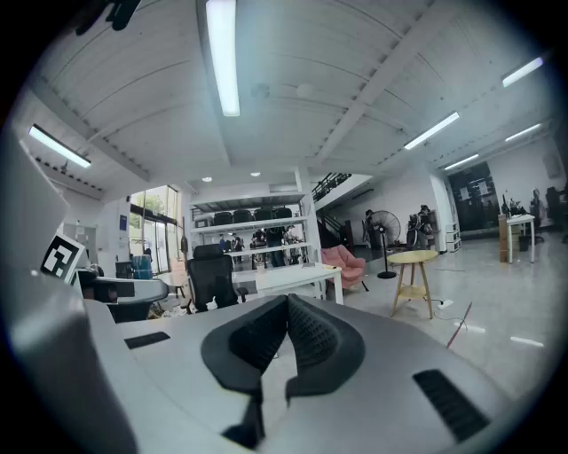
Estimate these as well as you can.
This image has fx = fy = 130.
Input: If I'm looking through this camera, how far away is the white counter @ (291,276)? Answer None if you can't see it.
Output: From the look of it, the white counter @ (291,276) is 1.34 m from the camera.
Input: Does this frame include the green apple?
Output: No.
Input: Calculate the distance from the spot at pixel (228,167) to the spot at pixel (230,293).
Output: Measured in 3D, the distance from the spot at pixel (228,167) to the spot at pixel (230,293) is 2.53 m.
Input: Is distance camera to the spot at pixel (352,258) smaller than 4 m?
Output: Yes.
